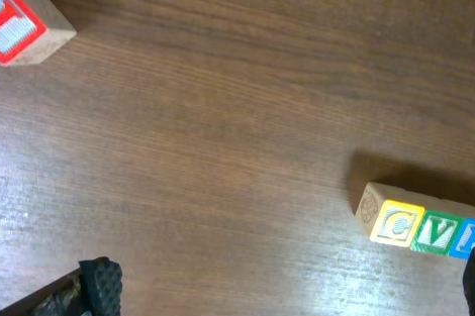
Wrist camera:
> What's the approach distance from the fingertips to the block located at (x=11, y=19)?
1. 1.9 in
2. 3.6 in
2. 3.6 in
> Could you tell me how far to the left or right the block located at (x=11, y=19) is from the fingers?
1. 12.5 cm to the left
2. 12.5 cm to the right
1. 12.5 cm to the left
